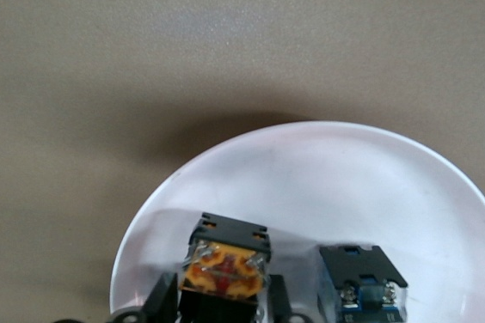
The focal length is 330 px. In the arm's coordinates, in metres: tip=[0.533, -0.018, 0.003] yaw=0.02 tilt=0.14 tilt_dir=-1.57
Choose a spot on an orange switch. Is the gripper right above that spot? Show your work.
Orange switch: at (224, 273)
Spot straight below the gripper: (223, 294)
Error right in the picture: about 0.003 m
Error up in the picture: about 0.026 m
Picture right, in the arm's axes = (cos(yaw), sin(yaw)) = (cos(0.02), sin(0.02)) = (1.000, 0.020)
Picture up, in the arm's axes = (-sin(yaw), cos(yaw)) = (-0.020, 1.000)
Move = error right * picture right + error up * picture up = 0.003 * (1.000, 0.020) + 0.026 * (-0.020, 1.000) = (0.002, 0.026) m
Goal = tip + move = (0.533, -0.018) + (0.002, 0.026) = (0.535, 0.008) m
Distance to move = sqrt(0.002^2 + 0.026^2) = 0.026 m
Lined up (within 0.02 m)? 0.026 >= 0.02, so no
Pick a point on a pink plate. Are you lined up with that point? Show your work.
Pink plate: at (329, 172)
Spot straight below the gripper: (223, 294)
Error right in the picture: about 0.049 m
Error up in the picture: about 0.060 m
Picture right, in the arm's axes = (cos(yaw), sin(yaw)) = (cos(0.02), sin(0.02)) = (1.000, 0.020)
Picture up, in the arm's axes = (-sin(yaw), cos(yaw)) = (-0.020, 1.000)
Move = error right * picture right + error up * picture up = 0.049 * (1.000, 0.020) + 0.060 * (-0.020, 1.000) = (0.048, 0.061) m
Goal = tip + move = (0.533, -0.018) + (0.048, 0.061) = (0.581, 0.043) m
Distance to move = sqrt(0.048^2 + 0.061^2) = 0.078 m
Lined up (within 0.02 m)? 0.078 >= 0.02, so no
